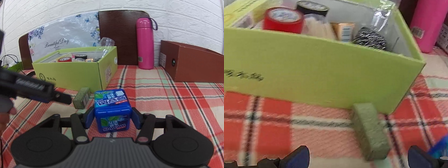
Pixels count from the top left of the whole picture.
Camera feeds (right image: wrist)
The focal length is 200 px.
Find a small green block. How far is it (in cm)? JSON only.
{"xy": [370, 134], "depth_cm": 19.0}
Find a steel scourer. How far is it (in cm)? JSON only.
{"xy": [370, 40], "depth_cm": 24.6}
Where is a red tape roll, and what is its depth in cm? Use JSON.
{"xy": [283, 19], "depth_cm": 18.6}
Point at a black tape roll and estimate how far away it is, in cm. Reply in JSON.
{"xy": [312, 7], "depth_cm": 23.8}
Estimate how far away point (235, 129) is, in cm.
16.9
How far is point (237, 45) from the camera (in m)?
0.15
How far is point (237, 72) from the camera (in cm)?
17.6
